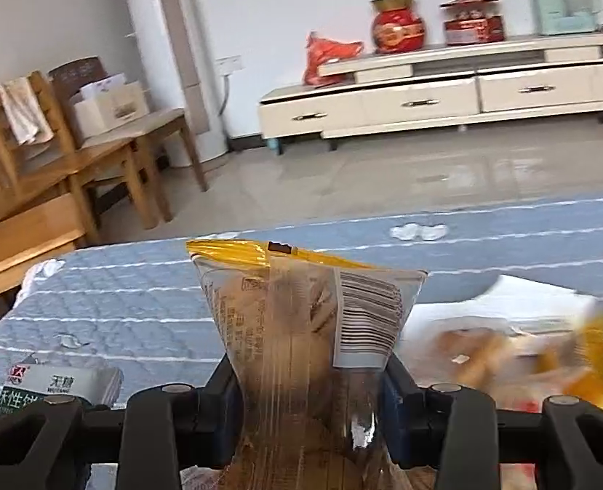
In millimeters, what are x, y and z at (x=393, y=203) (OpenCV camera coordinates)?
(348, -156, 2029)

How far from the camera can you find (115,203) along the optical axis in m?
2.541

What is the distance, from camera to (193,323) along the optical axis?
487mm

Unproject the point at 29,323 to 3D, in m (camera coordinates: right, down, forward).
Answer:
(-0.310, 0.089, 0.558)

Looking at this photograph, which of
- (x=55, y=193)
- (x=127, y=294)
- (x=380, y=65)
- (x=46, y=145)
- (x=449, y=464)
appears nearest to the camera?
(x=449, y=464)

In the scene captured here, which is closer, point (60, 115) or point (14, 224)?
point (14, 224)

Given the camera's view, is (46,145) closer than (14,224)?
No

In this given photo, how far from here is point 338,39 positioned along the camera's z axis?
275.6 cm

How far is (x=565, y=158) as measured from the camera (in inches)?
80.59

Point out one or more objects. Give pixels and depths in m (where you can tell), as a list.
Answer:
- biscuit packet [61, 388]
- yellow top seal [305, 326]: 0.121 m

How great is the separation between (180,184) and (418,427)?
8.936 feet

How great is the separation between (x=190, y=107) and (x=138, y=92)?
467 mm

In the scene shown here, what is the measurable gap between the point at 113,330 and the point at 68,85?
2061 millimetres

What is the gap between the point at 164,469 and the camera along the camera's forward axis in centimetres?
7.0

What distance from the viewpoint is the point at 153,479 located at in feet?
0.221

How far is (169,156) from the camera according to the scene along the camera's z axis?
281.9 centimetres

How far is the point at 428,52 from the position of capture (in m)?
2.425

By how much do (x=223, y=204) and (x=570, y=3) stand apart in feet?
6.368
